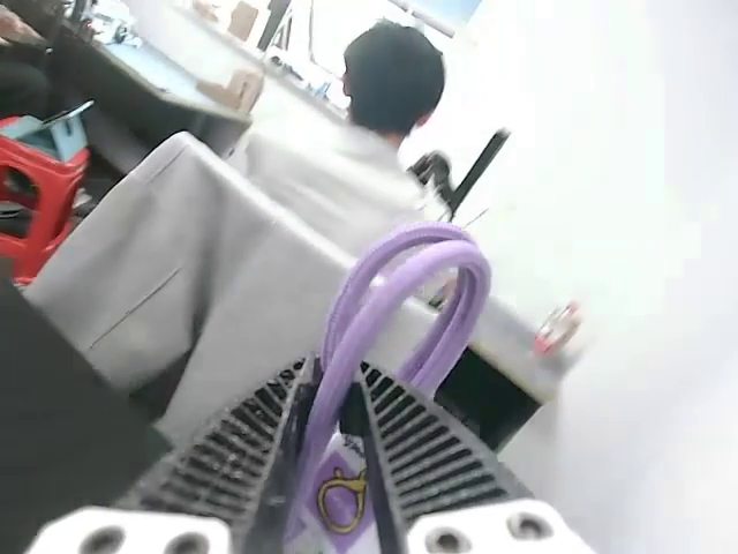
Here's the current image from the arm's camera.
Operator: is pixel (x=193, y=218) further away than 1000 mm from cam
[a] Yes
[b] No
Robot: b
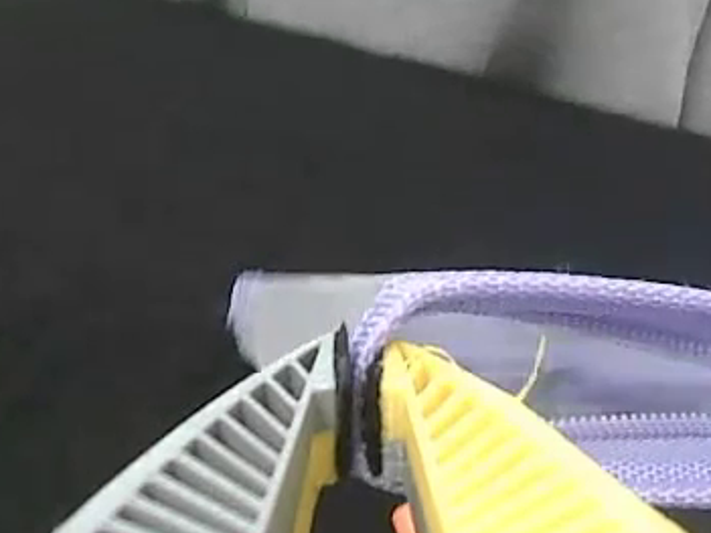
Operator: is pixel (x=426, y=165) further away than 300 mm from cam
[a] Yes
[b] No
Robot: a
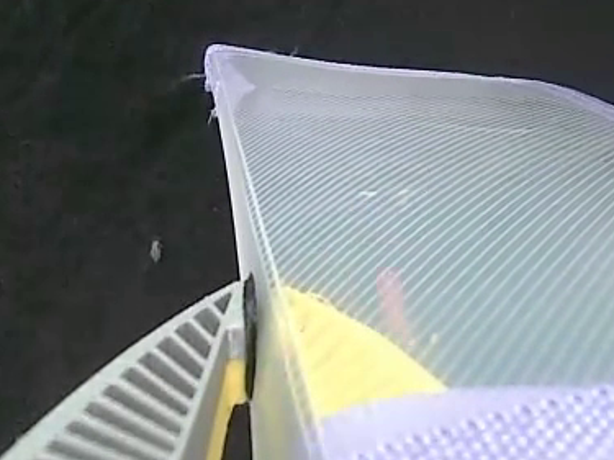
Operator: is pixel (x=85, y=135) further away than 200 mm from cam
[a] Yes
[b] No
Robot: a
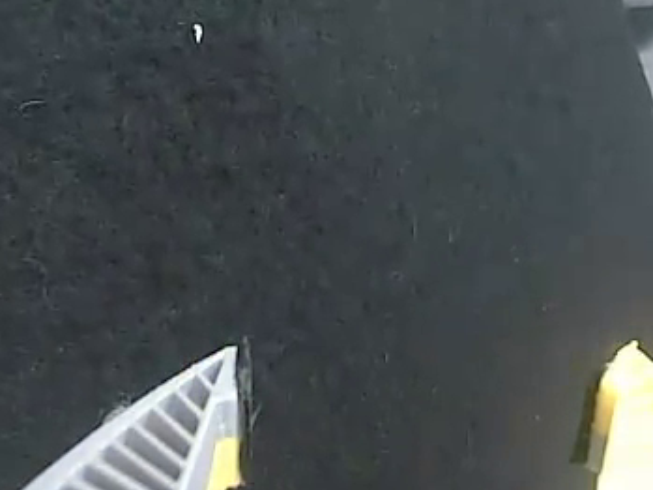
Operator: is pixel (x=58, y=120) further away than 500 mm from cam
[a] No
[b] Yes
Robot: a
